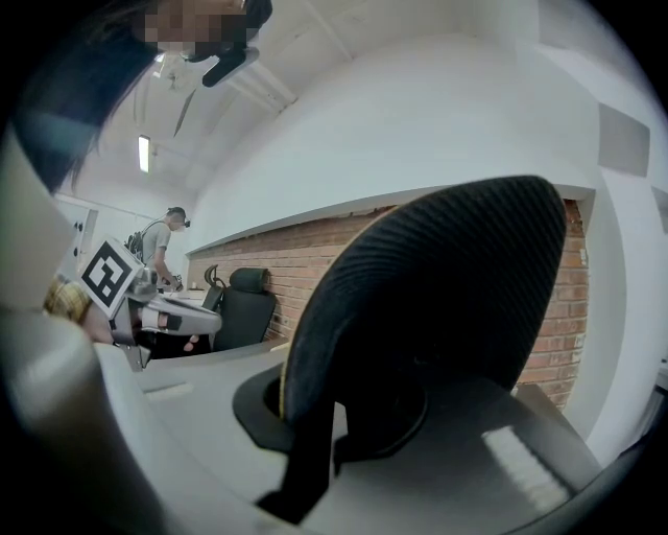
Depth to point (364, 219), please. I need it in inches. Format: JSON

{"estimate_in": 27.8}

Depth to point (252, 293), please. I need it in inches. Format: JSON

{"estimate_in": 38.8}

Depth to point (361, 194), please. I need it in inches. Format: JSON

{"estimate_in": 22.4}

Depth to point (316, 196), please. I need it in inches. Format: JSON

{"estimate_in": 27.5}

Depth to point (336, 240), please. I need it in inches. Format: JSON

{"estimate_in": 30.5}

